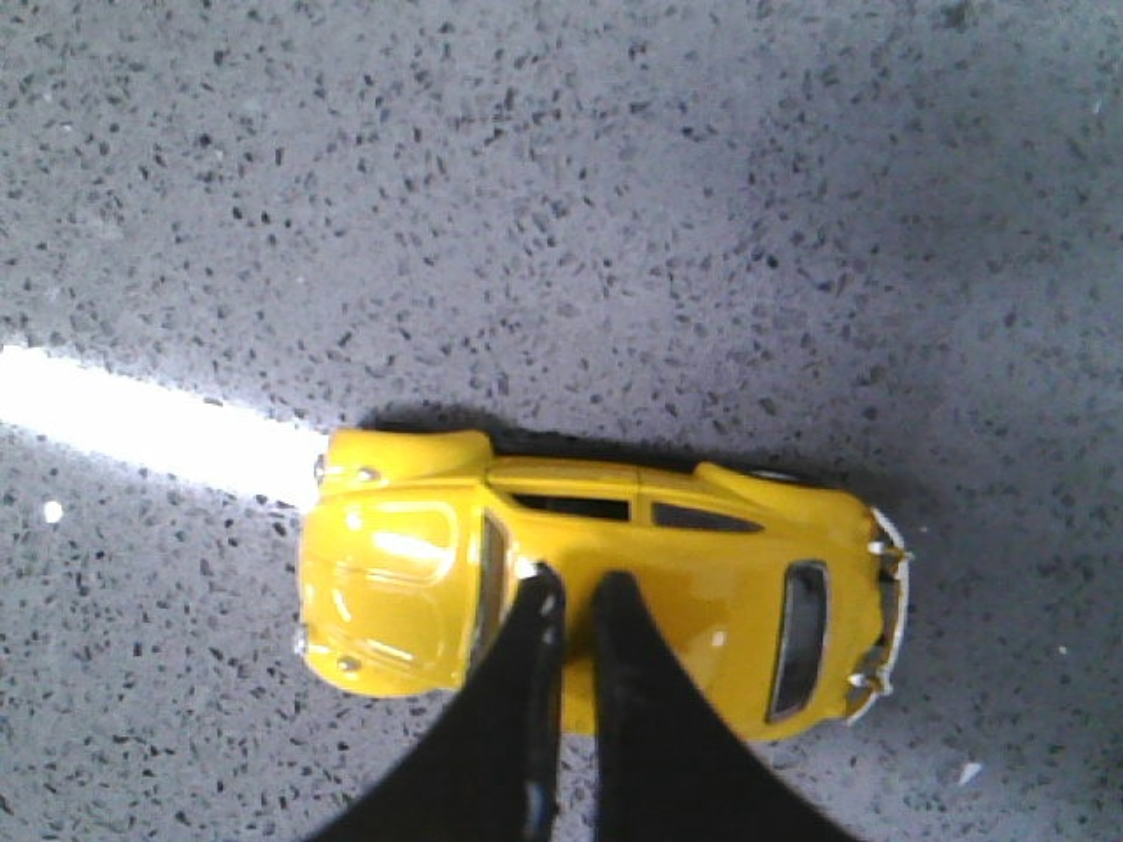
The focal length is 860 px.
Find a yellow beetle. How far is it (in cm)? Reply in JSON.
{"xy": [774, 579], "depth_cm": 13.5}
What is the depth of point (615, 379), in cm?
16.6
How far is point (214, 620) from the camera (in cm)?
17.1
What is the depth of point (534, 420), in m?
0.17
